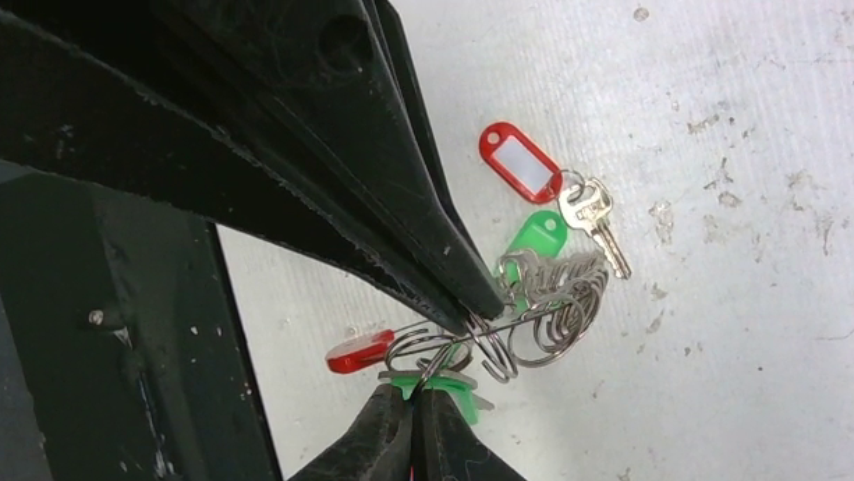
Input: Checking: how far is the red key tag located at 511,155 from the bare silver key located at 585,200? In centimetres, please.
Output: About 4.3 cm apart.
Input: Report the depth value at the bare silver key located at 585,200. In centimetres, please.
Output: Looks like 30.3 cm.
Input: Measure the red key tag located at 511,155 for me, longest side. In centimetres, please.
Output: About 4.9 cm.
Input: Determine whether the red key tag located at 511,155 is narrower than 1 cm. (Y/N)
Output: N
Input: What distance separates the red key tag located at 511,155 from the camera? In centimetres, please.
Output: Depth: 30.5 cm.
